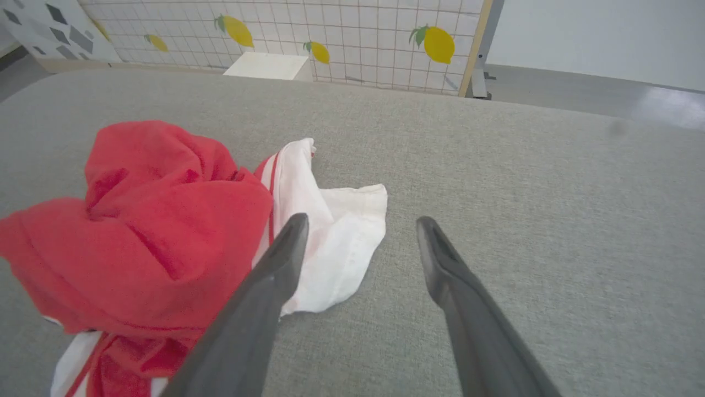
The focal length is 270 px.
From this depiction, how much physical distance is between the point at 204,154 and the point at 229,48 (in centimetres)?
85.1

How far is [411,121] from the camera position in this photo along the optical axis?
28.3 cm

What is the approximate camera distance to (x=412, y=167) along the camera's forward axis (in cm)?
23.8

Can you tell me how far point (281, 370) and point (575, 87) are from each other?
1.132m

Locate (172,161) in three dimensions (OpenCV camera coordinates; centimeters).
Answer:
(-12.5, -2.4, 18.6)

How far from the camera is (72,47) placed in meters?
1.012

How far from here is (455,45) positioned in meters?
0.693

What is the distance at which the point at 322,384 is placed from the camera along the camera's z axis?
14.8cm

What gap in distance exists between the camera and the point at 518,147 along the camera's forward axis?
0.831ft

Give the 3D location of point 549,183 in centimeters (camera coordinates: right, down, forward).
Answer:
(16.2, -1.0, 22.3)

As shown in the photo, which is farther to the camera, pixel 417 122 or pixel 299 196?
pixel 417 122

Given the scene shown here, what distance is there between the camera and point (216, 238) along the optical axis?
144 mm

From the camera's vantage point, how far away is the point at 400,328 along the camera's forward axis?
6.36 inches

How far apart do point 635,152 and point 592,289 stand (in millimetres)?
171

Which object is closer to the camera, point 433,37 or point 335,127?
point 335,127

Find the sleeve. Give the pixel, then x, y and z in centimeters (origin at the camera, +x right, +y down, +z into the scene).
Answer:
(336, 248), at (-1.0, 3.3, 17.1)

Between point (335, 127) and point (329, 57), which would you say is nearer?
point (335, 127)

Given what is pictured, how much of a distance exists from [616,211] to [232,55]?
3.357ft
